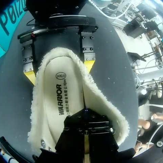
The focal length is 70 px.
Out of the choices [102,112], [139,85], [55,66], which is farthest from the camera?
[139,85]

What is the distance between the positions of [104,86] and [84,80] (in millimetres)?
78

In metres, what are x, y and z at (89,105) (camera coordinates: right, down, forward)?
(0.012, 0.035, 0.103)

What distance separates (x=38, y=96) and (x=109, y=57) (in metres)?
0.181

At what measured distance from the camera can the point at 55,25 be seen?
7.5cm

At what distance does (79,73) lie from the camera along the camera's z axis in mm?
114

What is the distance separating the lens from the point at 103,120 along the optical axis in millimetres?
71

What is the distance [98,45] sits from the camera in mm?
172

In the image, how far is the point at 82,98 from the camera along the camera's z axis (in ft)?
0.376

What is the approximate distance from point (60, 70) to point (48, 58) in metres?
0.028

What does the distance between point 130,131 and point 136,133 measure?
0.066 metres

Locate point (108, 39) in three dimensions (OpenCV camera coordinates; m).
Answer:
(0.082, -0.131, 0.186)

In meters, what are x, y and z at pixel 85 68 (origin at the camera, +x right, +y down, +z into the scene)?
(0.005, -0.019, 0.101)

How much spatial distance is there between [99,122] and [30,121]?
0.485 ft

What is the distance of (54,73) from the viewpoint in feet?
0.365

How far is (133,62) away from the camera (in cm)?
77.8

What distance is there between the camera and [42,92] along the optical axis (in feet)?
0.317

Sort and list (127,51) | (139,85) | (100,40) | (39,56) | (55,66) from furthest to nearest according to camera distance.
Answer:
(127,51) > (139,85) > (100,40) > (39,56) > (55,66)

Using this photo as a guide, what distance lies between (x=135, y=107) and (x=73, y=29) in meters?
0.306

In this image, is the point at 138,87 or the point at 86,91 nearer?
the point at 86,91

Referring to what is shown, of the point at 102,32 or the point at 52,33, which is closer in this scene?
the point at 52,33

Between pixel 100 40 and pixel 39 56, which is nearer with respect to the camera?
pixel 39 56

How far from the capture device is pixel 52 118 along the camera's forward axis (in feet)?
0.348
